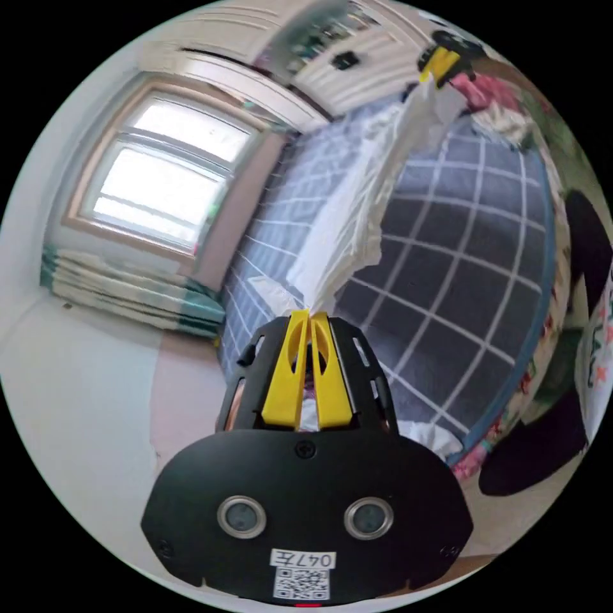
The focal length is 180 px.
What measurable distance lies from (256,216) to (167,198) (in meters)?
1.131

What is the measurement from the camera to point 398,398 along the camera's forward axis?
1.411ft

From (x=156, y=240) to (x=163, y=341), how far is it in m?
1.073

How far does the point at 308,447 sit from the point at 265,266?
131.3cm

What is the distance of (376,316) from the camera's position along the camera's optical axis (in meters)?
0.554

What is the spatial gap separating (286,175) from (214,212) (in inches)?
33.11

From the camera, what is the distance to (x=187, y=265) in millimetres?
1618

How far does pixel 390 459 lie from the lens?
0.138 feet

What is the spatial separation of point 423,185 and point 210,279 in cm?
203.5

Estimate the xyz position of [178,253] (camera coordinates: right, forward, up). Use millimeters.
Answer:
(-1334, 1504, 602)

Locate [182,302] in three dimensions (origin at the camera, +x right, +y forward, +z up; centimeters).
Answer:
(-119.6, 145.9, 9.1)

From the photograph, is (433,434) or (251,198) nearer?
(433,434)

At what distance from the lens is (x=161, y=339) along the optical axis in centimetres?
140.6

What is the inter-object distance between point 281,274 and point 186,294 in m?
1.188

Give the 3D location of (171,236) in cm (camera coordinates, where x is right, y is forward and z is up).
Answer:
(-162.0, 164.8, 88.9)

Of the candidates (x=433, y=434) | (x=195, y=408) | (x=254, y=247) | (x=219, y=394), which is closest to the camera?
(x=433, y=434)

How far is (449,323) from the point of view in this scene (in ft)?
1.253

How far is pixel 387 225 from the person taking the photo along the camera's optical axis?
1.977 feet

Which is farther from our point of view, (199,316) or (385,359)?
(199,316)

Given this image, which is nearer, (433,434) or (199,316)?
(433,434)

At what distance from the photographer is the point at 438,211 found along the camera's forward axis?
45.2 centimetres

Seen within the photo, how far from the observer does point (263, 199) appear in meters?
1.749

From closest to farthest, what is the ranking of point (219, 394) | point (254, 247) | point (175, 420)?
point (175, 420) < point (219, 394) < point (254, 247)
